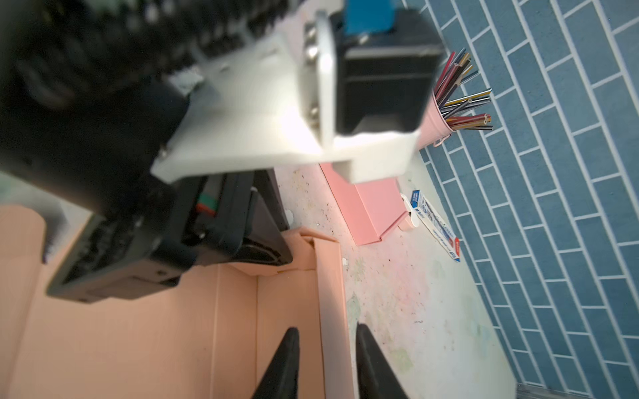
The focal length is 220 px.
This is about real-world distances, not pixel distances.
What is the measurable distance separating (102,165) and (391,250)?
14.95 inches

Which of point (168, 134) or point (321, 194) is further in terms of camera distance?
point (321, 194)

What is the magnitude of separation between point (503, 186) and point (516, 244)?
13.7cm

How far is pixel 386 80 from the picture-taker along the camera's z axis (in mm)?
63

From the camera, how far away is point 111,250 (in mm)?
72

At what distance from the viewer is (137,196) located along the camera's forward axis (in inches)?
3.04

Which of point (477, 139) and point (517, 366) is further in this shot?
point (517, 366)

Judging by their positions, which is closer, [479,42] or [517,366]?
[479,42]

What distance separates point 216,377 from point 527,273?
688mm

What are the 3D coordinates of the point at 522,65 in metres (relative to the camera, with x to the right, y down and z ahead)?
(0.394, -0.270, 0.451)

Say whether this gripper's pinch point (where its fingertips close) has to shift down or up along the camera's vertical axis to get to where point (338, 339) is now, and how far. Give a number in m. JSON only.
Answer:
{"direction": "down", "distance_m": 0.021}

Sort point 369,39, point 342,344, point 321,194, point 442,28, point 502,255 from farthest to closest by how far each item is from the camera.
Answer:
point 502,255 > point 442,28 > point 321,194 > point 342,344 > point 369,39

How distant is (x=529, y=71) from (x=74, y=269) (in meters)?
0.67

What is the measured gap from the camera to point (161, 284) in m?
0.08

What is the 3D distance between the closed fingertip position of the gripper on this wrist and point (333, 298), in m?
0.04

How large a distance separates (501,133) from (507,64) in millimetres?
128

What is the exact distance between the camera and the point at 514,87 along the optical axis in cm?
46.9

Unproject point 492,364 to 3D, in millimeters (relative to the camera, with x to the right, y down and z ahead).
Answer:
(400, 348, 539)

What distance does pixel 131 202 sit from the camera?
0.255 feet

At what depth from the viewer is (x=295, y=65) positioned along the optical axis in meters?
0.07

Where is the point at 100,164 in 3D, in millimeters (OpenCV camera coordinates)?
(-67, -13, 67)

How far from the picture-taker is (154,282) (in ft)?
0.24

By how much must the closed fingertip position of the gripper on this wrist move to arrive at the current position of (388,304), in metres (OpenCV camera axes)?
(0.098, 0.086, 0.252)

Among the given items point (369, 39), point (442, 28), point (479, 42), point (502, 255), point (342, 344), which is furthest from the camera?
point (502, 255)

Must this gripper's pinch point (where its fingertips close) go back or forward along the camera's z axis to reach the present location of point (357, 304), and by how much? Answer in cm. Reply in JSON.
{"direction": "forward", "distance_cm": 20.9}

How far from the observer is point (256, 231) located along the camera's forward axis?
0.10 meters
